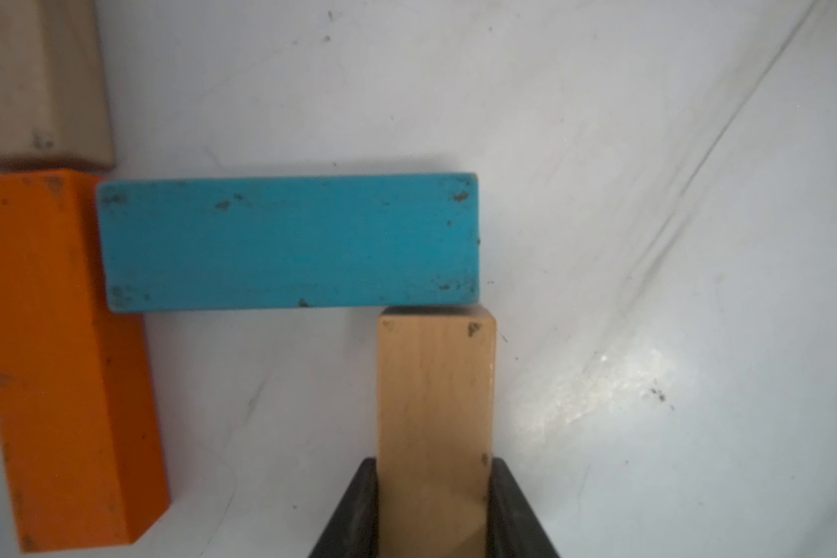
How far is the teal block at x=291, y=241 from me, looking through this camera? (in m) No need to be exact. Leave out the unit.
0.08
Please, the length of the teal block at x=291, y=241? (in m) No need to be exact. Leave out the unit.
0.09
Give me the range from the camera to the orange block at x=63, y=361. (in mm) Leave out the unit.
81
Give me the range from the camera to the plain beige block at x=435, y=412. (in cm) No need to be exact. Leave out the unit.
8
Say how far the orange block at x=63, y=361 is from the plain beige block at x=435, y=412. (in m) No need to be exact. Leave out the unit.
0.09
